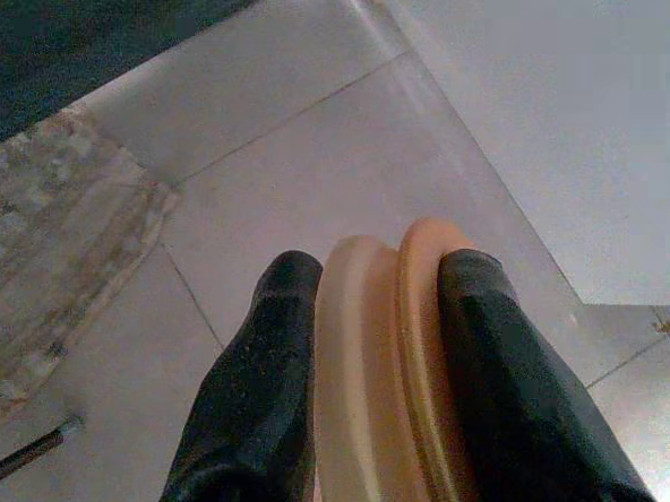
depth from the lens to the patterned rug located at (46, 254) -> about 74.1 cm
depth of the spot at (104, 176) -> about 75.2 cm
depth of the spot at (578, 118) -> about 46.6 cm
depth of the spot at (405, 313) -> about 8.0 cm
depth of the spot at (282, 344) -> about 7.3 cm
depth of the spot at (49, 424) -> about 71.6 cm
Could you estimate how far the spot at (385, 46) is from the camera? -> about 75.3 cm
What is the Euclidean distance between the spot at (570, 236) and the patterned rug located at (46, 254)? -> about 78.9 cm
